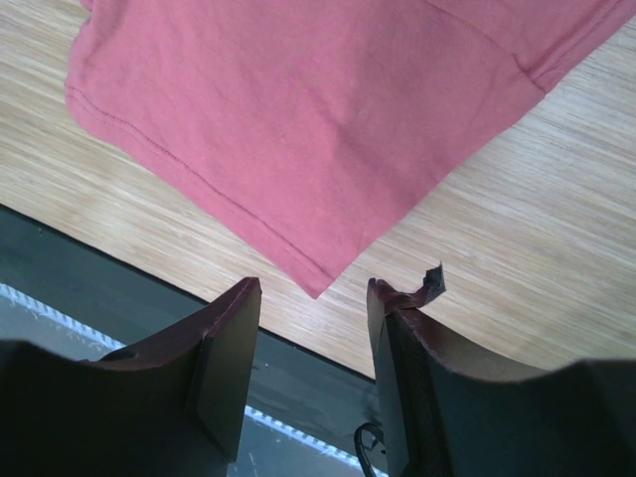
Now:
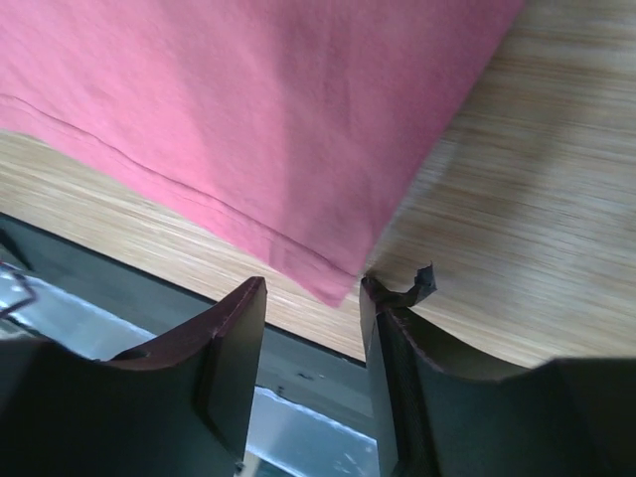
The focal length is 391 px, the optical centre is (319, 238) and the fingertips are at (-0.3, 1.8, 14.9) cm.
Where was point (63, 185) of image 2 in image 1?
[105, 187]
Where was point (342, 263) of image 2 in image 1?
[331, 267]
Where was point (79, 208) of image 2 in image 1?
[106, 206]
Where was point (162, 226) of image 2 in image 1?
[190, 231]
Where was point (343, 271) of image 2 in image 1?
[329, 273]
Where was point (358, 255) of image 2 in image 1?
[345, 263]
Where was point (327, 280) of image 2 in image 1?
[317, 280]
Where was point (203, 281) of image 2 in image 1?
[199, 279]
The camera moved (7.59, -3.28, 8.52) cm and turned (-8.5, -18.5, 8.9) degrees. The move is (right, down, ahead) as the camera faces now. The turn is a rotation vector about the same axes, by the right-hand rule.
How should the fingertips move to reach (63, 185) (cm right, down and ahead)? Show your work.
Same point in image 1: (105, 187)
Lens distortion: small
Corrected for the turn = (105, 187) rotated by (8.5, 18.5, -8.9) degrees = (237, 157)
Shift in x = 237 − 63 = 174 px
Pixels from centre = 237 − 319 = -82 px
Depth = (focal length × move right − pixels from centre × move ahead) / shift = (391 × 7.59 − (-82) × 8.52) / 174 = (2967.69 − (-698.64)) / 174 = 3666.33 / 174 = 21.1 cm
Right of the camera ≈ -14.0 cm
Down from the camera ≈ -2.9 cm
From the fingertips = (right, down, depth) − fingertips = (-14.0, -2.9, 21.1) − (-0.3, 1.8, 14.9) = (-13.7, -4.7, 6.2) cm
If I closed now, would that point be between the fingertips? no
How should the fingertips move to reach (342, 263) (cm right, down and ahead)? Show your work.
Same point in image 1: (331, 267)
Lens distortion: small
Corrected for the turn = (331, 267) rotated by (8.5, 18.5, -8.9) degrees = (463, 196)
Shift in x = 463 − 342 = 121 px
Pixels from centre = 463 − 319 = 144 px
Depth = (focal length × move right − pixels from centre × move ahead) / shift = (391 × 7.59 − 144 × 8.52) / 121 = (2967.69 − 1226.88) / 121 = 1740.81 / 121 = 14.4 cm
Right of the camera = (x − centre x) × depth / focal length = (342 − 319) × 14.4 / 391 = 0.8 cm
Down from the camera = (y − centre y) × depth / focal length = (263 − 238) × 14.4 / 391 = 0.9 cm
From the fingertips = (right, down, depth) − fingertips = (0.8, 0.9, 14.4) − (-0.3, 1.8, 14.9) = (1.1, -0.9, -0.5) cm
If I closed now, would that point be between the fingertips? yes
